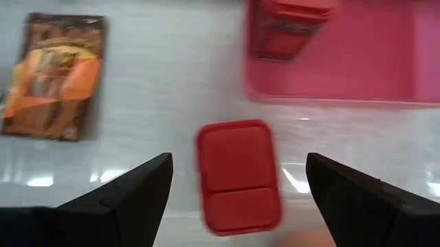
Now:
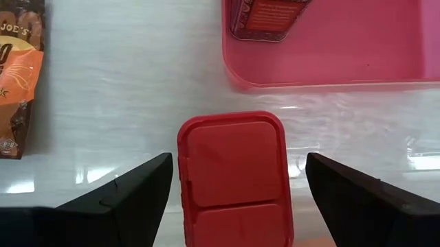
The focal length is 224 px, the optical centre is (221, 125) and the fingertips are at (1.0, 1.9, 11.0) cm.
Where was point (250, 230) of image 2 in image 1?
[250, 208]
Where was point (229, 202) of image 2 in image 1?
[236, 186]
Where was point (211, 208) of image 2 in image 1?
[220, 191]
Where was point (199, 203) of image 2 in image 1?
[212, 188]
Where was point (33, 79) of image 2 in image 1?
[92, 81]
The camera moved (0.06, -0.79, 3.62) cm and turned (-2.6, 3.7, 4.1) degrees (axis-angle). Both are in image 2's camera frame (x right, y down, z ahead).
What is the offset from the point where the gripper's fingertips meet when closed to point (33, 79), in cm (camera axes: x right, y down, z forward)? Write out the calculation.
Match in image 1: (92, 81)
Lens distortion: small
Corrected for the turn = (92, 81) rotated by (2.6, -3.7, -4.1) degrees = (67, 79)
Disparity in x = 67 - 33 = 34 px
Pixels from centre = 67 - 221 = -154 px
Depth = (focal length * move right - pixels from centre * move ahead) / disparity = (224 * 0.06 - (-154) * 3.62) / 34 = (13.44 - (-557.48)) / 34 = 570.92 / 34 = 16.8 cm
Right of the camera ~ -14.4 cm
Down from the camera ~ -3.5 cm
Offset = (right, down, depth) - fingertips = (-14.4, -3.5, 16.8) - (1.0, 1.9, 11.0) = (-15.4, -5.4, 5.8) cm
Between the fingers? no
